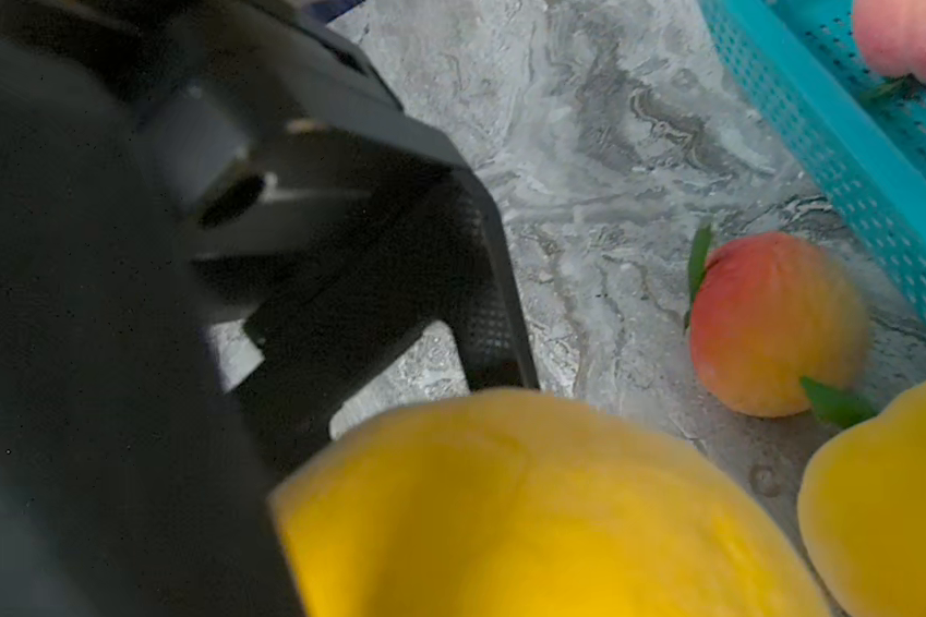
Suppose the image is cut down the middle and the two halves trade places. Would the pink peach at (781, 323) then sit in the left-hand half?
yes

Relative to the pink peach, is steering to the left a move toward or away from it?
away from

